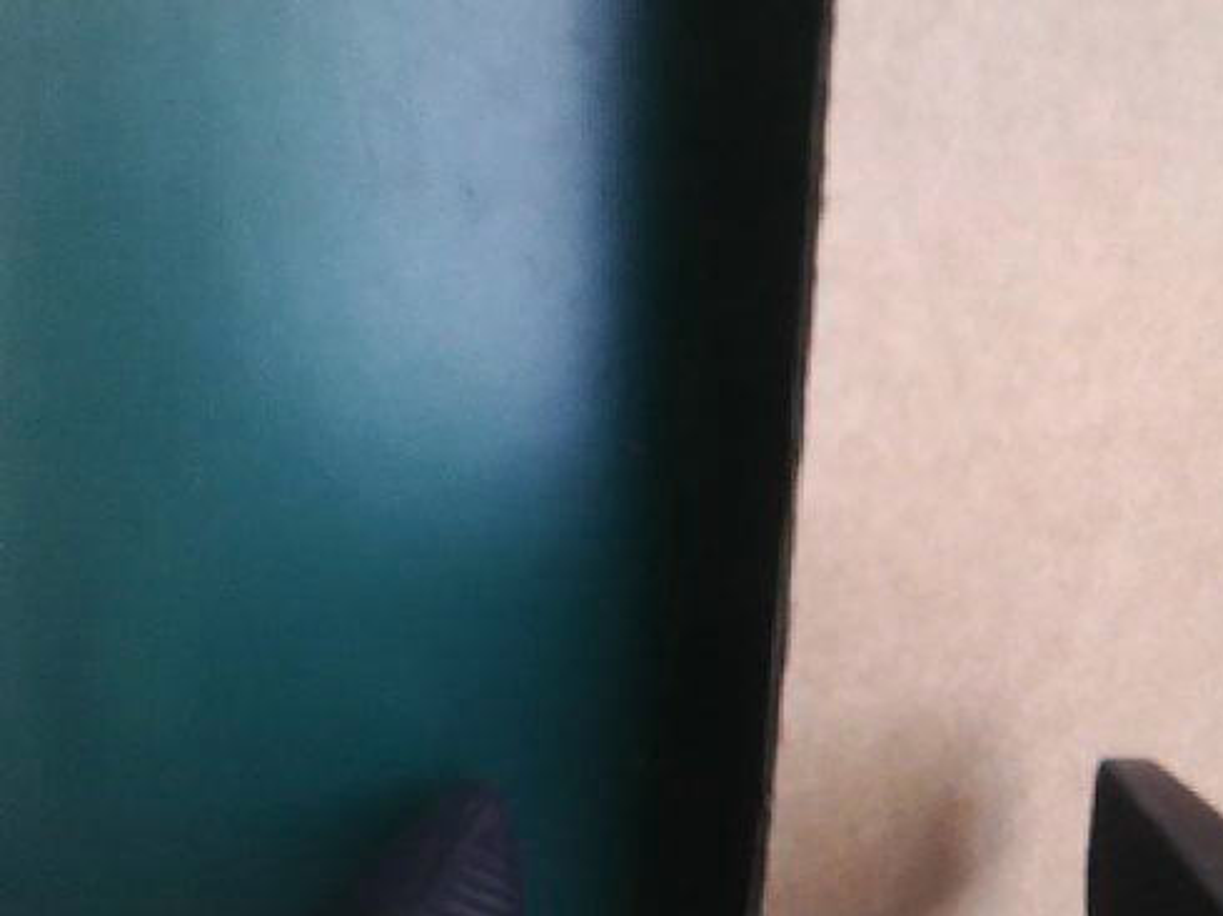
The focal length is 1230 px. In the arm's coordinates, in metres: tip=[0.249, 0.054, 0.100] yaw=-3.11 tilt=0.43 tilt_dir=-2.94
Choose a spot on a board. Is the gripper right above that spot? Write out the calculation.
Board: pixel (1074, 500)
Going straight down, the gripper lands at: (787, 841)
Gap right in the image ≈ 0.039 m
Gap up in the image ≈ 0.028 m
Image right, in the arm's axes = (cos(yaw), sin(yaw)) = (cos(-3.11), sin(-3.11)) = (-1.000, -0.032)
Image up, in the arm's axes = (-sin(yaw), cos(yaw)) = (0.032, -1.000)
Move = gap right × image right + gap up × image up = 0.039 × (-1.000, -0.032) + 0.028 × (0.032, -1.000) = (-0.038, -0.029) m
Goal = tip + move = (0.249, 0.054) + (-0.038, -0.029) = (0.211, 0.025) m
Distance to move = √((-0.038)² + (-0.029)²) = 0.048 m
Lined up (within 0.02 m)? 0.048 ≥ 0.02, so no
